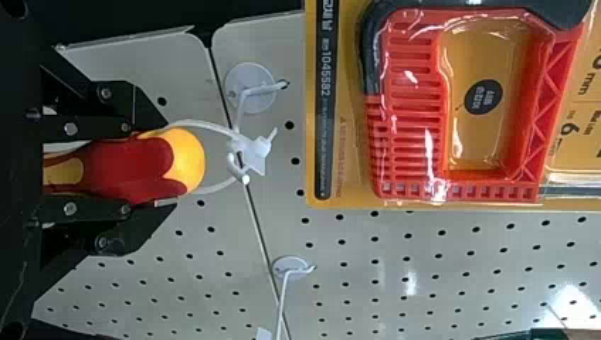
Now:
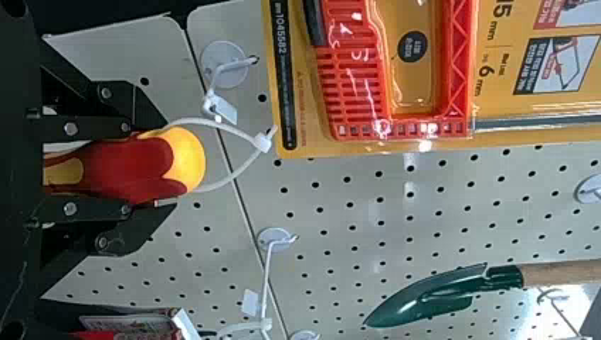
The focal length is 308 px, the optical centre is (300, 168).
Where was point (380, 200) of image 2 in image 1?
[409, 236]
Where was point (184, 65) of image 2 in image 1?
[206, 87]
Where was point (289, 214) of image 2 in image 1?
[309, 244]
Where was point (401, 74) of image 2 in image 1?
[465, 127]
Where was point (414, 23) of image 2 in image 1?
[491, 70]
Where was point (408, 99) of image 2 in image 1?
[470, 156]
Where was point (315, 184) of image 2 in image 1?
[339, 217]
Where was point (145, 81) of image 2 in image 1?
[162, 101]
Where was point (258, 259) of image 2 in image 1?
[272, 287]
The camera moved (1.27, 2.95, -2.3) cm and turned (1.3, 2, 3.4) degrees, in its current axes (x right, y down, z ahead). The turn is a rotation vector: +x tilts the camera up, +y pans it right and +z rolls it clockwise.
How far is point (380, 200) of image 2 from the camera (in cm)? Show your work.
In image 1: (409, 236)
Lens distortion: small
Without the rotation = (409, 236) rotated by (-1.3, -2, -3.4) degrees = (402, 236)
Parallax in y = 236 - 200 = 36 px
Pixels from centre = 236 - 168 = 68 px
Depth = (focal length * move down - pixels from centre * move ahead) / parallax = (308 * 2.95 - 68 * (-2.3)) / 36 = (908.6 - (-156.4)) / 36 = 1065 / 36 = 29.6 cm
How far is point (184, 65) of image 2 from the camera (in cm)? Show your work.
In image 1: (206, 87)
Lens distortion: small
Without the rotation = (206, 87) rotated by (-1.3, -2, -3.4) degrees = (190, 100)
Parallax in y = 100 - 65 = 35 px
Pixels from centre = 100 - 168 = -68 px
Depth = (focal length * move down - pixels from centre * move ahead) / parallax = (308 * 2.95 - (-68) * (-2.3)) / 35 = (908.6 - 156.4) / 35 = 752.2 / 35 = 21.5 cm
